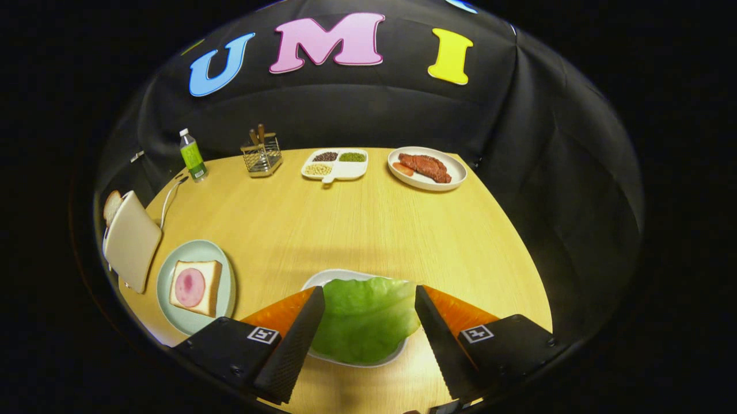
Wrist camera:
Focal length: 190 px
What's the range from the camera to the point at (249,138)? Approx. 544 mm
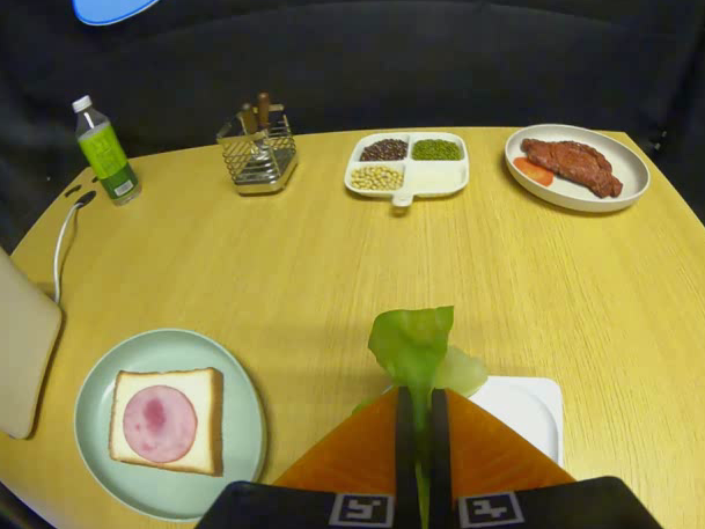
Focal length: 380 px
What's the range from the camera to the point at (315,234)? Approx. 440 mm
